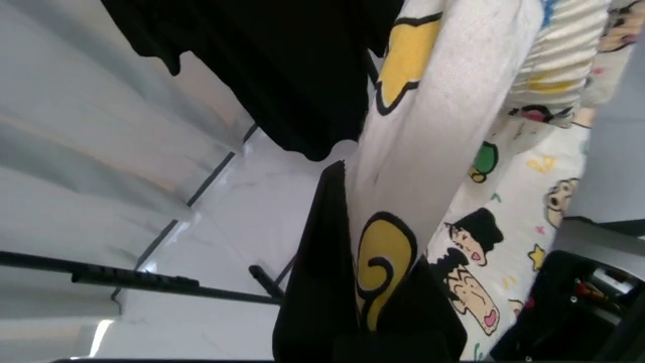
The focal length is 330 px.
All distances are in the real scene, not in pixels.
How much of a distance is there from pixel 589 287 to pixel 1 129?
1643mm

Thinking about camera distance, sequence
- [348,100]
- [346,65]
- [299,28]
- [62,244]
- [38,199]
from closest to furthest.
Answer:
[299,28] → [346,65] → [348,100] → [38,199] → [62,244]

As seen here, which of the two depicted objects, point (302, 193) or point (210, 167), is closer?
point (302, 193)

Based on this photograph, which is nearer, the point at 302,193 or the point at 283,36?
the point at 283,36

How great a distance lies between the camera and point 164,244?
1533 mm

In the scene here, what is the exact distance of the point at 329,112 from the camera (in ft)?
2.527

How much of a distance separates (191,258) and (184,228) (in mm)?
161

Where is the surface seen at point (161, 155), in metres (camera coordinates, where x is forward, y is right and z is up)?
(1.365, -0.670, 0.120)

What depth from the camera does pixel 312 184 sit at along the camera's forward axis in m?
1.333

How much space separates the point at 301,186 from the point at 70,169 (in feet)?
2.747

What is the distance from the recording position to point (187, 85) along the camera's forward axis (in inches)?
50.31

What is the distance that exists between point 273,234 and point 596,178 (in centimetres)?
109.0

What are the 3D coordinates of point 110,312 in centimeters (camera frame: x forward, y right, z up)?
(146.3, -95.5, -58.0)

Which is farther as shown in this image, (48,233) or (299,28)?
(48,233)

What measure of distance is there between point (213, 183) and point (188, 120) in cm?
35.5

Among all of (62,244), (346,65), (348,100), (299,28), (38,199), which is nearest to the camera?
(299,28)

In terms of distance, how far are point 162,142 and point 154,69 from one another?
0.302 m

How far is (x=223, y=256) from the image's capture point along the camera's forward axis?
138.8 centimetres

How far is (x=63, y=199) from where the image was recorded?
116.4 cm

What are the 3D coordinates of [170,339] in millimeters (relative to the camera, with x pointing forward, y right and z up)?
(1331, -617, -639)

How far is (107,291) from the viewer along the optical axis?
1482mm

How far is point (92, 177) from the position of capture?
1189 mm

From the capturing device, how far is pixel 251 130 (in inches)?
61.43
